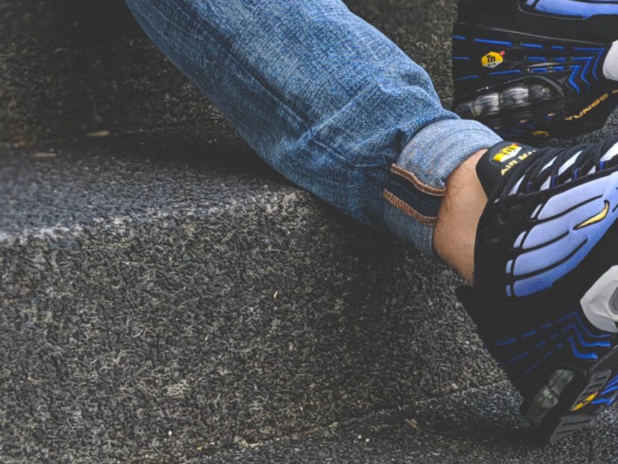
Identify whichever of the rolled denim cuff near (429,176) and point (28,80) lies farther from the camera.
point (28,80)
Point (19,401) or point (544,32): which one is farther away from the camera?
point (544,32)
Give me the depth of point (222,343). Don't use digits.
four feet
